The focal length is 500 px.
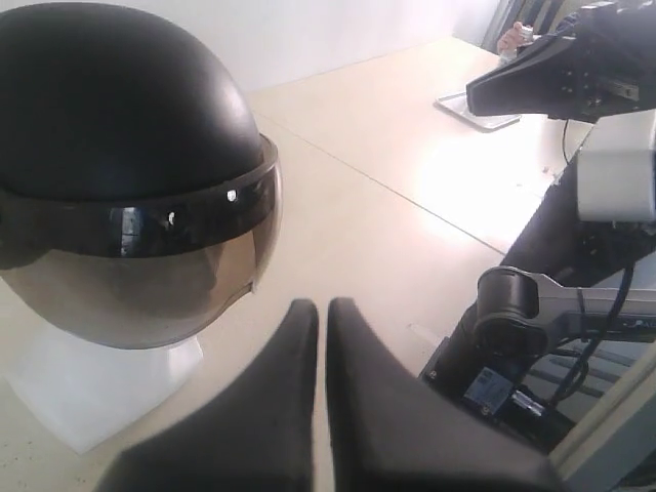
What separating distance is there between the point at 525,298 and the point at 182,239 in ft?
1.31

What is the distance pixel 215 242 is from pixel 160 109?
0.286 ft

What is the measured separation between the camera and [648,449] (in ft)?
0.73

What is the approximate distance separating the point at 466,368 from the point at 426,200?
18.55 inches

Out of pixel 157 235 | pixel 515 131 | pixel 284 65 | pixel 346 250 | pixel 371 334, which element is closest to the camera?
pixel 371 334

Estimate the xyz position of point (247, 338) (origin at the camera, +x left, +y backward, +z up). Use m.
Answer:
(0.100, -0.642, -0.147)

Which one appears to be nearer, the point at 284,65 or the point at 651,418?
the point at 651,418

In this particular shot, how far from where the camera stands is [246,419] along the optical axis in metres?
0.07

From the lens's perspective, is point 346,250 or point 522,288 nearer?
point 522,288

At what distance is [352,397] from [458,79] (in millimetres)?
1735

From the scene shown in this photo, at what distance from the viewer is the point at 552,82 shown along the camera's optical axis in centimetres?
37.1

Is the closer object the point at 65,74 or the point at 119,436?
the point at 65,74

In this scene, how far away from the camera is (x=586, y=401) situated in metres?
0.64

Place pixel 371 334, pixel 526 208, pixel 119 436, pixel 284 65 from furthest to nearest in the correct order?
pixel 284 65, pixel 526 208, pixel 119 436, pixel 371 334

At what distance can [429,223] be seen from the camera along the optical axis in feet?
3.11

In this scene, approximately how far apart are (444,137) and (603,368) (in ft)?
2.49

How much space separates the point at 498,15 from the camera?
2.41m

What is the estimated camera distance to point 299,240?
2.693ft

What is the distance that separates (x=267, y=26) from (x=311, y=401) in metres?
1.17

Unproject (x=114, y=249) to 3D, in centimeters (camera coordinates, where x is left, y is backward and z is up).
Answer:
(12.2, -29.1, -1.5)

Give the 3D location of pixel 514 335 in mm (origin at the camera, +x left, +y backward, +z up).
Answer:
(-200, -540, -120)

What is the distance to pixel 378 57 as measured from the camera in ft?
5.45

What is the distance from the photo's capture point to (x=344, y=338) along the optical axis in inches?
3.68
